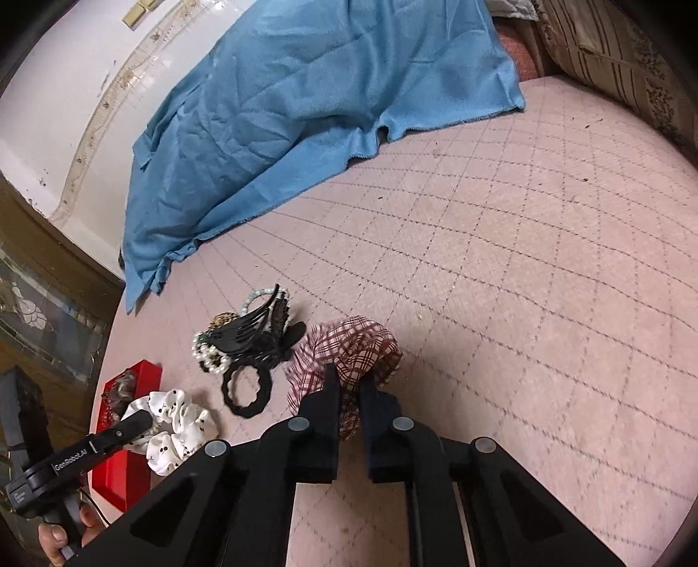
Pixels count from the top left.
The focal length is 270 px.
[request] What is the range offset of the pink quilted bed cover seen at (x=545, y=271) behind the plaid scrunchie seen at (x=349, y=349) (millimetres)?
[reply] 20 mm.
[request] What depth would a depth sensor at the camera report for the surface at (x=314, y=353)?
a. 73 mm b. 211 mm c. 124 mm d. 43 mm
[reply] c
[request] Which of the surface at (x=403, y=138) and the surface at (x=461, y=154) is at the front, depth-wise?
a. the surface at (x=461, y=154) b. the surface at (x=403, y=138)
[reply] a
